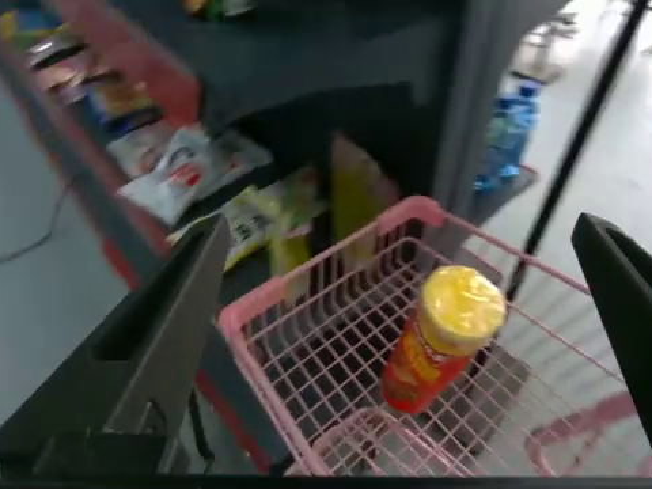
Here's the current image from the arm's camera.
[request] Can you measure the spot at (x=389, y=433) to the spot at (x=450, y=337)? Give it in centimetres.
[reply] 75 centimetres
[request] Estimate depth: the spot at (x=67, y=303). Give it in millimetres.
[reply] 1371 millimetres
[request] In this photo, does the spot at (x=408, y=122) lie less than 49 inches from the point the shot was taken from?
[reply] yes
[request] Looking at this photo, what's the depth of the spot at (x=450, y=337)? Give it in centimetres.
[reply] 35 centimetres
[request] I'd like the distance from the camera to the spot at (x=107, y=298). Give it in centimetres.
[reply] 138 centimetres
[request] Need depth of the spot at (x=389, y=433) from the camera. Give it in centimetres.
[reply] 101 centimetres
